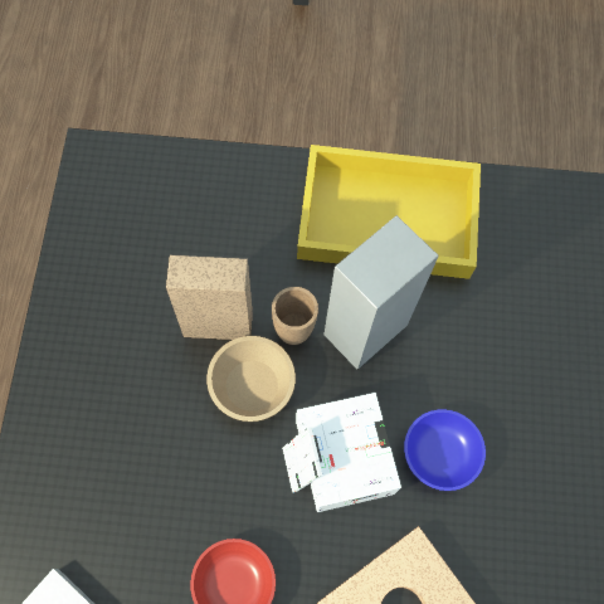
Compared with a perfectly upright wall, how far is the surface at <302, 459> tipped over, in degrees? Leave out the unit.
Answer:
18
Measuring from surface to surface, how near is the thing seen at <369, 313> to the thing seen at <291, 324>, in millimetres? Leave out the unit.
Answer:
10
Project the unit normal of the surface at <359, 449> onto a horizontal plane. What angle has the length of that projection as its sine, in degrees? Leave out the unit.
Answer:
0
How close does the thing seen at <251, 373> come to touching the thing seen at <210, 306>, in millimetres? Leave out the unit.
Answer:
6
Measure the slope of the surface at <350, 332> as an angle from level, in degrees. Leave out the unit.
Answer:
90
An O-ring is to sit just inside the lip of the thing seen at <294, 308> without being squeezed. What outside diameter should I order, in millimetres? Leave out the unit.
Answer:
41
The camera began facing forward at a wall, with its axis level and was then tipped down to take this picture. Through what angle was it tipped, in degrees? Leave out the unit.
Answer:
69
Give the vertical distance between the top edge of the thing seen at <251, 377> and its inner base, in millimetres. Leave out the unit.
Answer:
32
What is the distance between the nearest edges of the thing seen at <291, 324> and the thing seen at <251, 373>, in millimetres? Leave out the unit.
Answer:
11
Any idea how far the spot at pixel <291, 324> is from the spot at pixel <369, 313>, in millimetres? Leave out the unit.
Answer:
181
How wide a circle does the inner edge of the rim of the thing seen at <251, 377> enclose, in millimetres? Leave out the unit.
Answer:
82
